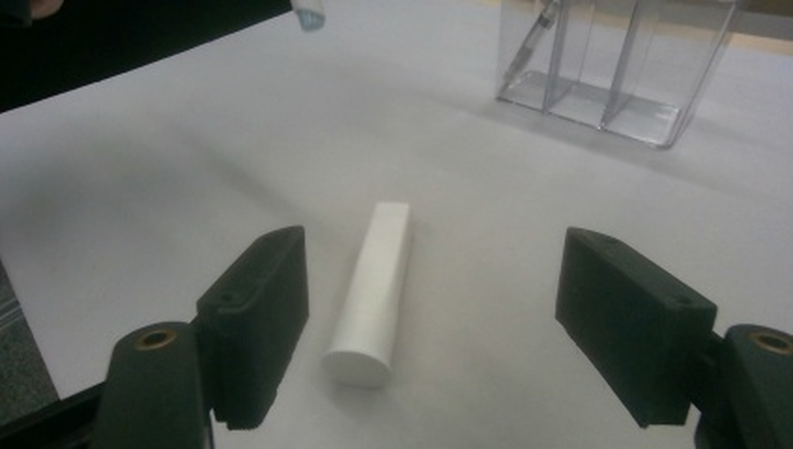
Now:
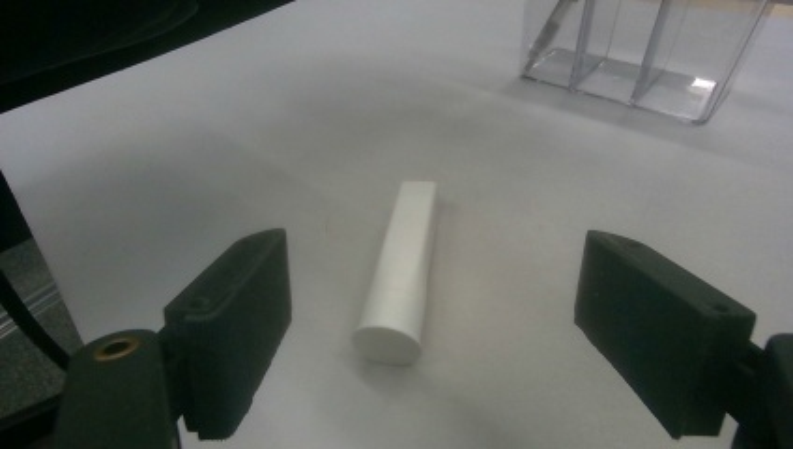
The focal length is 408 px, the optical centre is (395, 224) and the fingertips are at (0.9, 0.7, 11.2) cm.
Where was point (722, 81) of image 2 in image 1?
[685, 107]
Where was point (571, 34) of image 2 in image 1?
[544, 58]
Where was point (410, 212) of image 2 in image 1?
[383, 234]
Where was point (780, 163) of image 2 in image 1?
[738, 188]
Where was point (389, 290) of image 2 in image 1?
[360, 313]
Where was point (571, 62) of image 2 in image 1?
[544, 85]
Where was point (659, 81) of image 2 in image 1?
[627, 106]
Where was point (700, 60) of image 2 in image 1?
[665, 87]
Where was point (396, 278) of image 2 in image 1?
[367, 301]
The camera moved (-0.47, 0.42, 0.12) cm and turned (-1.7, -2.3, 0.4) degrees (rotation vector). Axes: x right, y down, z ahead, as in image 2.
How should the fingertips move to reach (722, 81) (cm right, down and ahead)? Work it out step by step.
Match in image 1: (685, 107)
Lens distortion: small
Corrected for the turn = (685, 107) rotated by (1.7, 2.3, -0.4) degrees = (712, 88)
Parallax in x = 712 - 722 = -10 px
Pixels from centre = 712 - 395 = 317 px
Depth = (focal length * move right - pixels from centre * move ahead) / parallax = (408 * (-0.47) - 317 * 0.12) / (-10) = (-191.76 - 38.04) / (-10) = -229.8 / (-10) = 23.0 cm
Right of the camera ≈ 18.6 cm
Down from the camera ≈ -8.2 cm
From the fingertips = (right, down, depth) - fingertips = (18.6, -8.2, 23.0) - (0.9, 0.7, 11.2) = (17.7, -8.9, 11.8) cm
Is that point where the fingertips would close? no
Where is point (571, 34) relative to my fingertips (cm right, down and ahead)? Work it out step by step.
Match in image 1: (544, 58)
Lens distortion: small
Corrected for the turn = (544, 58) rotated by (1.7, 2.3, -0.4) degrees = (564, 40)
Parallax in x = 564 - 571 = -7 px, too small to triangulate
Depth ≈ 26.1 cm
Right of the camera ≈ 11.3 cm
Down from the camera ≈ -12.3 cm
From the fingertips = (right, down, depth) - fingertips = (11.3, -12.3, 26.1) - (0.9, 0.7, 11.2) = (10.4, -13.0, 14.9) cm
Is that point where the fingertips would close? no
